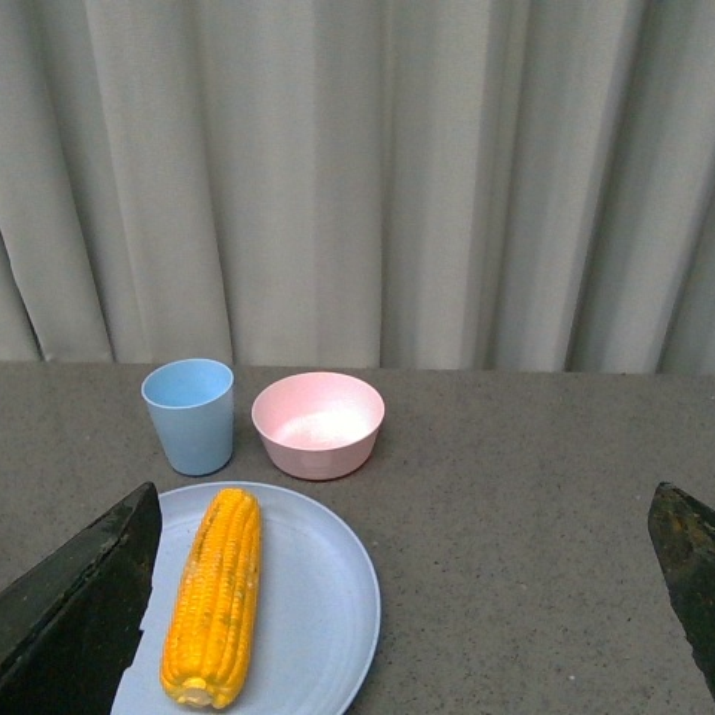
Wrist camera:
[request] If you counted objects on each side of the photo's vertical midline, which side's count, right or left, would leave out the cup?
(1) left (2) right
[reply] 2
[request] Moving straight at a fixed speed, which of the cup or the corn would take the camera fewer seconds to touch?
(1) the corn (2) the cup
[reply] 1
